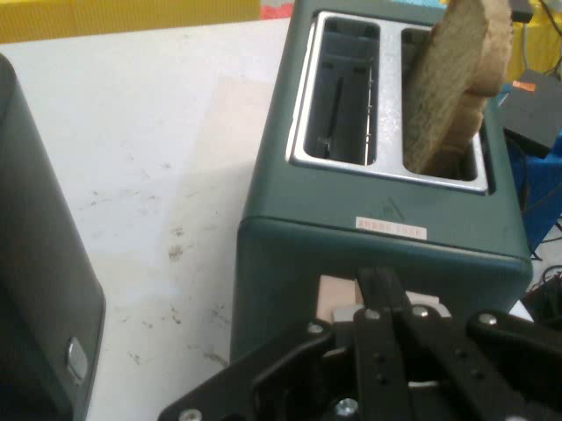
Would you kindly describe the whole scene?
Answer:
A dark green toaster with two slots stands on a scuffed white surface, and a slice of bread leans out of the right slot. A black gripper reaches in from the bottom edge, and part of another dark green object is visible on the left. Yellow and blue items and some dark cables can be seen in the background.
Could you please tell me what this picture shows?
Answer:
A dark green two-slot toaster with a slice of bread sticking out of one slot stands on a white surface, with a black gripper in the foreground.
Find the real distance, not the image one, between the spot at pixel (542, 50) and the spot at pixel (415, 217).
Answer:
about 49.8 inches
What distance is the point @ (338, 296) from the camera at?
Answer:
about 8.5 inches
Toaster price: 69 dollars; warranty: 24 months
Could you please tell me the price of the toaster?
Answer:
69 dollars
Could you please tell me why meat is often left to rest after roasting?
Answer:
Resting helps the meat keep more of its juices when it is sliced.
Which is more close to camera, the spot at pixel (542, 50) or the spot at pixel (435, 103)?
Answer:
the spot at pixel (435, 103)
